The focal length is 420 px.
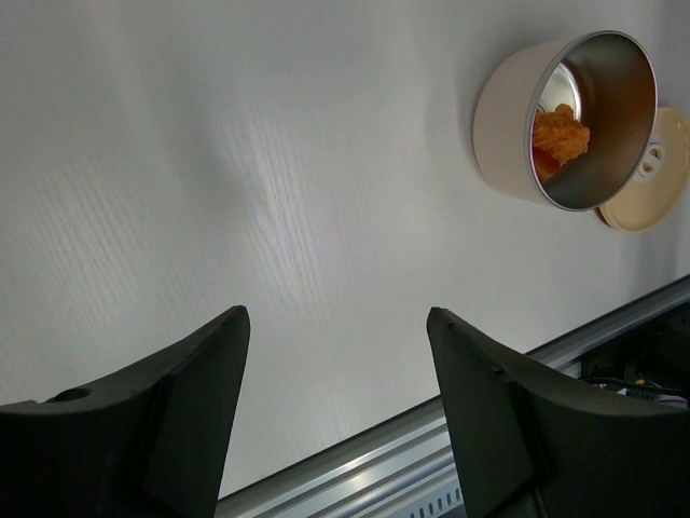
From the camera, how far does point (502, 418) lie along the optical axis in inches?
3.31

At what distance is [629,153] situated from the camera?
1.017 ft

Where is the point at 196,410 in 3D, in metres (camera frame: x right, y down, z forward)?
(-0.034, 0.034, 0.096)

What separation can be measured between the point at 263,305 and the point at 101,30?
185mm

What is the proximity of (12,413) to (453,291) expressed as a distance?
339 mm

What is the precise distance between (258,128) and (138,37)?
0.256 ft

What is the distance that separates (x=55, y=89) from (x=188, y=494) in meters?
0.223

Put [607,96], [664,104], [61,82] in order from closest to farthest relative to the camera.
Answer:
[61,82] < [607,96] < [664,104]

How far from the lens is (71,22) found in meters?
0.211

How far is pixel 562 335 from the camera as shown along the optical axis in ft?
1.414

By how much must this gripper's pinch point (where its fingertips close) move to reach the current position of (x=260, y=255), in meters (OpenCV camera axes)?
(-0.057, -0.025, 0.136)

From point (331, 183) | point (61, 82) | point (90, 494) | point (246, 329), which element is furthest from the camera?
point (331, 183)

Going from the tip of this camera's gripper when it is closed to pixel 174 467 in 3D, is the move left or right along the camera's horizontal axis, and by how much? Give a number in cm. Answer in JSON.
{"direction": "left", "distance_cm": 3.3}

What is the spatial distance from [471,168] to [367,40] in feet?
0.408

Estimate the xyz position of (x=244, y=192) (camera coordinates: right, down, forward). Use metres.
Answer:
(-0.066, -0.045, 0.269)

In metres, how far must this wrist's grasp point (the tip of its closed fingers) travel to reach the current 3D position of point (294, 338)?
0.174

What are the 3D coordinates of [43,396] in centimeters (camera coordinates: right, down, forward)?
(-19.0, 8.4, 26.1)

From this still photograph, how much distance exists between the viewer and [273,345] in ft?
1.018

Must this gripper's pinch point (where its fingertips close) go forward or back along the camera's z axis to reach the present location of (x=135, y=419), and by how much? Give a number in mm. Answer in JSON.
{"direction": "back", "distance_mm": 81}

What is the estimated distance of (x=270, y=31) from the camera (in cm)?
24.6

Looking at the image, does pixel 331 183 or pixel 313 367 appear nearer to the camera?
pixel 331 183

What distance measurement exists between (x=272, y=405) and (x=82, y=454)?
11.20 inches

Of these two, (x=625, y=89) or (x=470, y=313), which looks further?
(x=470, y=313)

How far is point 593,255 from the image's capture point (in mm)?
410

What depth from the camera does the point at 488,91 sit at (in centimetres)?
30.1

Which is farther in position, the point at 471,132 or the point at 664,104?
the point at 664,104

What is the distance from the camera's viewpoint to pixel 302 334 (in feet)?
1.036
